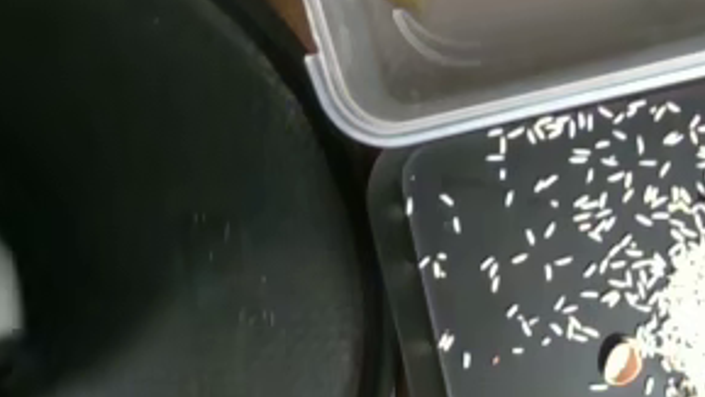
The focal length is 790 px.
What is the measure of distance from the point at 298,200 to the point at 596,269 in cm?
12.2

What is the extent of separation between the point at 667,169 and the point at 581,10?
7.0 cm

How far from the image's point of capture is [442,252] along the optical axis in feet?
1.049

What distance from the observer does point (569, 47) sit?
0.979 feet

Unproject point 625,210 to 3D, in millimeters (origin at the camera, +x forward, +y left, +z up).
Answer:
(307, -108, -5)

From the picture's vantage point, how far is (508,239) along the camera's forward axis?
1.034ft

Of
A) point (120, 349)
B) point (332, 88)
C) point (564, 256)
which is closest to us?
point (332, 88)

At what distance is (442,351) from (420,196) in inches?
2.58

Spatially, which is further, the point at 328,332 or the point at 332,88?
the point at 328,332

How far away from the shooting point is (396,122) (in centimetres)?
21.5

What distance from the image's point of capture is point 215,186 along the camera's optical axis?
1.070ft

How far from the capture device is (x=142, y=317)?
1.110 feet

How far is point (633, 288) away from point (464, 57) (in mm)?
114

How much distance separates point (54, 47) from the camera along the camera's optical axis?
326mm

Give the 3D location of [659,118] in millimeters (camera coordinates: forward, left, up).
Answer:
(301, -120, 31)

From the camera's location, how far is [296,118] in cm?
31.8

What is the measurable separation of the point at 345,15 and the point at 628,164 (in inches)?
5.27

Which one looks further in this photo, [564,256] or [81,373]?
[81,373]

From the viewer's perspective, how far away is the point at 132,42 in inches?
12.66

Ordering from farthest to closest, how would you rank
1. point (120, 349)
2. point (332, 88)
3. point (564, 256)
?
point (120, 349), point (564, 256), point (332, 88)

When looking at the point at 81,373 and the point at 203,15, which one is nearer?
the point at 203,15

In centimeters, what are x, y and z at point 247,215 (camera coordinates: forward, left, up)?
(32.6, 4.2, -0.7)

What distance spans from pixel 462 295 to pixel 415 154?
6.1 centimetres
